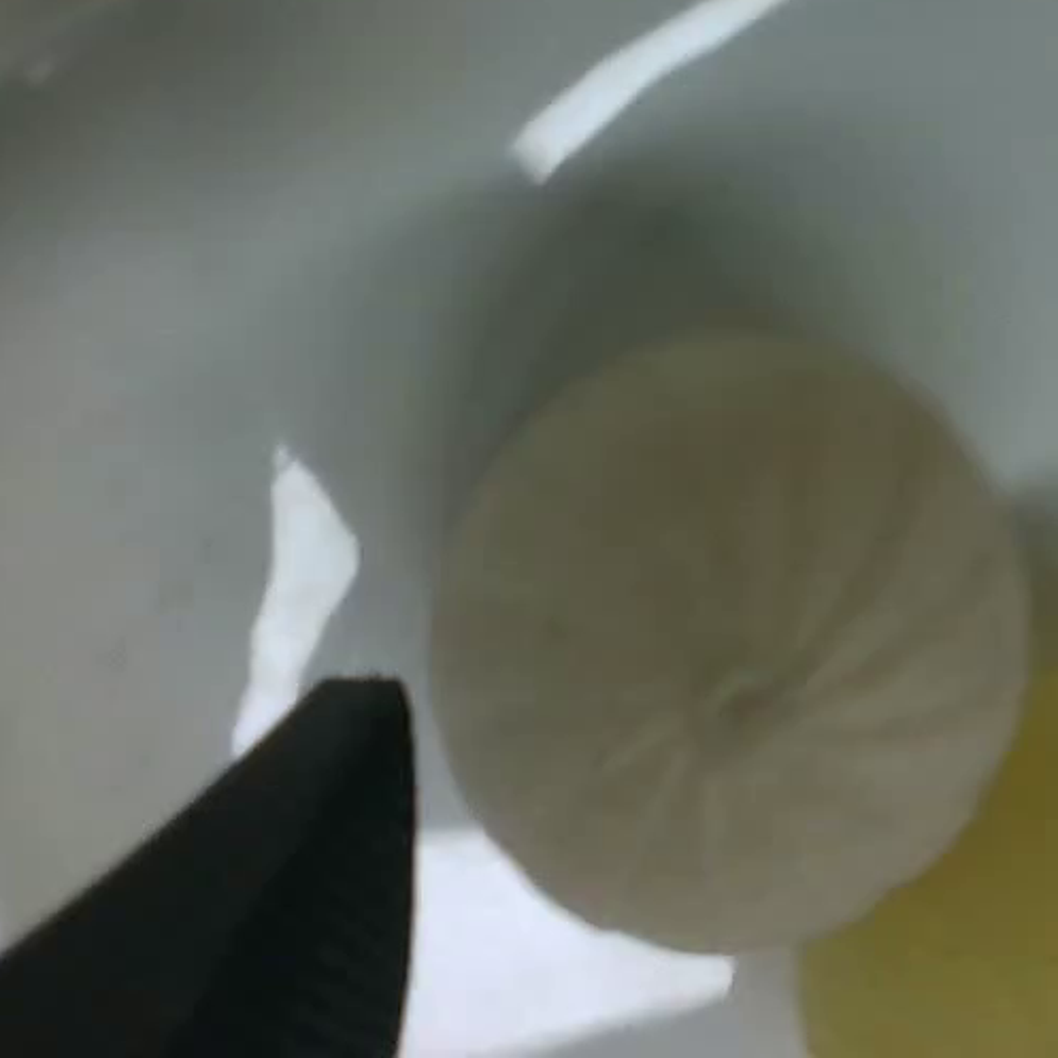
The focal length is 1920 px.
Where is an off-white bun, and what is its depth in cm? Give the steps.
Pixel: (733, 618)
Edge pixels: (503, 846), (956, 439)
Size in pixels = √((956 - 503)² + (846 - 439)²) = 609 px
Actual size ≈ 4.9 cm
Distance = focal length × actual size / size in pixels = 1920 × 4.9 / 609 = 15.4 cm
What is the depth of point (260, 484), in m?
0.17
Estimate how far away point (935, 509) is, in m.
0.16
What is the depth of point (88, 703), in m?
0.17
